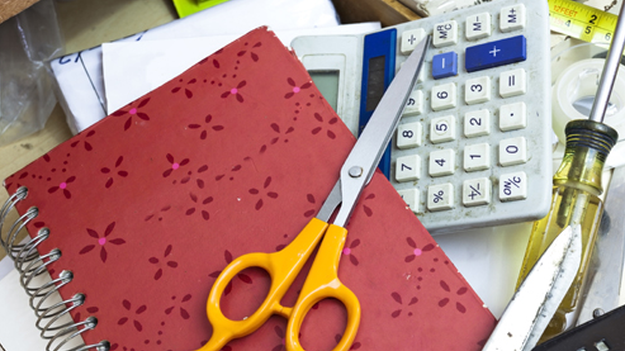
**How far does the camera sit from the blue and white calculator seen at 457,109?
1) 25.1 cm
2) 40.4 cm**
2

**Between the blue and white calculator seen at 457,109 and the small scissors seen at 309,242, what's the distance?
1) 30.0 cm
2) 6.9 cm
3) 18.3 cm
4) 11.2 cm**
4

**Camera-to-notebook cover range?
1) 37.4 cm
2) 63.0 cm
3) 22.2 cm
4) 106.2 cm**
1

**which one is more distant the small scissors seen at 309,242 or pixel 27,41
1) pixel 27,41
2) the small scissors seen at 309,242**
1

**Q: distance between the notebook cover seen at 223,210 and pixel 27,41?
1) 12.0 cm
2) 21.1 cm**
2

**What's the depth to pixel 264,295?
1) 68.2 cm
2) 35.3 cm**
2

